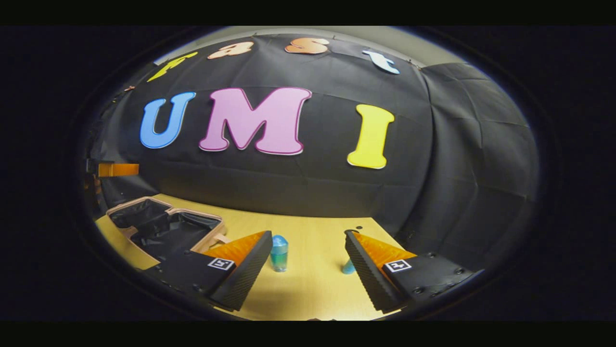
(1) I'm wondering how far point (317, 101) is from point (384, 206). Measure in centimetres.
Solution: 54.6cm.
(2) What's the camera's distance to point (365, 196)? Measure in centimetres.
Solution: 57.1cm.
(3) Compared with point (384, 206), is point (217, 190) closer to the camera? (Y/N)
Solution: Y.
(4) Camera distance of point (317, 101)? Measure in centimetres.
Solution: 46.5cm.
